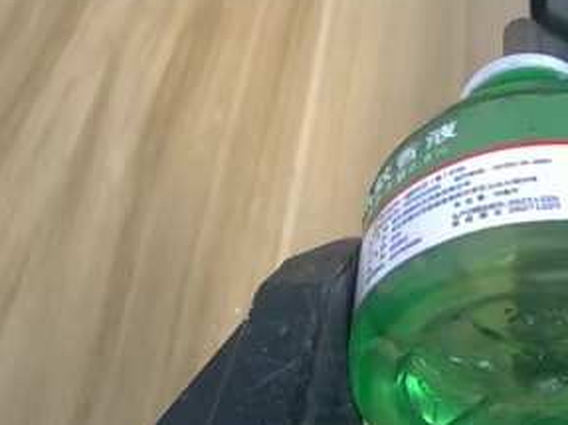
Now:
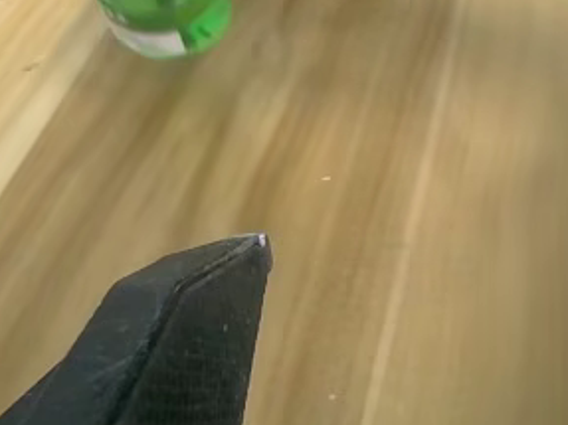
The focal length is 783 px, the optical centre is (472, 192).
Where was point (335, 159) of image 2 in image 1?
[225, 96]
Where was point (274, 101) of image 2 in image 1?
[161, 43]
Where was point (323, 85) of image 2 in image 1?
[209, 27]
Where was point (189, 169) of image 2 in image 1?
[82, 108]
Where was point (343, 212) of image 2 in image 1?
[236, 145]
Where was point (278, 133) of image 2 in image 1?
[168, 73]
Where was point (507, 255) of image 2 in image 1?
hidden
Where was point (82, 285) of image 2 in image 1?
out of view
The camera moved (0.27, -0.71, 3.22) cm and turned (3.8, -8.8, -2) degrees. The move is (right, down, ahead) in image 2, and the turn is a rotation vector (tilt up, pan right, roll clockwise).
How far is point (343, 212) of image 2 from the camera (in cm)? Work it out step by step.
In image 1: (236, 145)
Lens distortion: small
Corrected for the turn = (236, 145) rotated by (-3.8, 8.8, 2) degrees = (363, 192)
Disparity in x = 363 - 343 = 20 px
Pixels from centre = 363 - 472 = -109 px
Depth = (focal length × move right - pixels from centre × move ahead) / disparity = (783 × 0.27 - (-109) × 3.22) / 20 = (211.41 - (-350.98)) / 20 = 562.39 / 20 = 28.1 cm
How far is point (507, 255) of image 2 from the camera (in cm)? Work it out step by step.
In image 1: hidden, so can't triangulate
Estimated depth ≈ 28.5 cm
